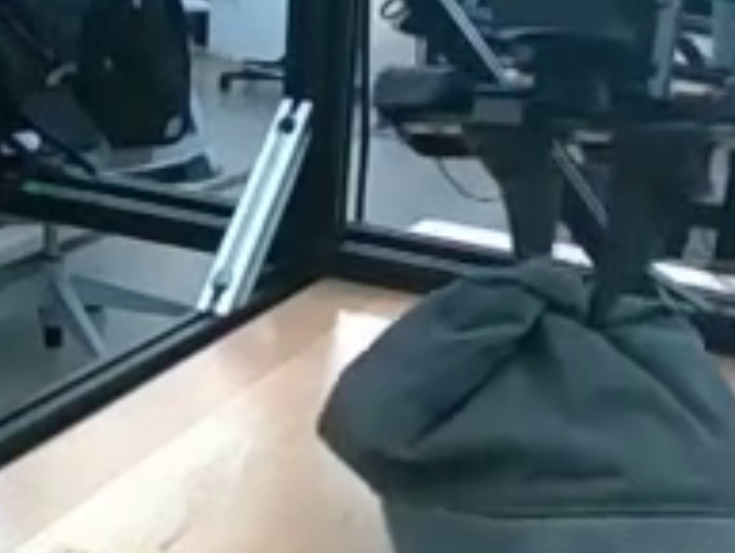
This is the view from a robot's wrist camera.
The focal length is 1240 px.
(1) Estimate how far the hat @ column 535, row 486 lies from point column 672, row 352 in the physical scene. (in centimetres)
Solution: 8.1 centimetres
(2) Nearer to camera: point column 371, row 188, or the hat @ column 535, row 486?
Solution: the hat @ column 535, row 486
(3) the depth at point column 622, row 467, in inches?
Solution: 17.8 inches
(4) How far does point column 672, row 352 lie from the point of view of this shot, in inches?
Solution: 19.0 inches
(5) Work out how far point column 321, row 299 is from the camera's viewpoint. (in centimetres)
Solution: 85.5 centimetres
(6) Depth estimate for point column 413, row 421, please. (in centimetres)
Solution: 46.4 centimetres
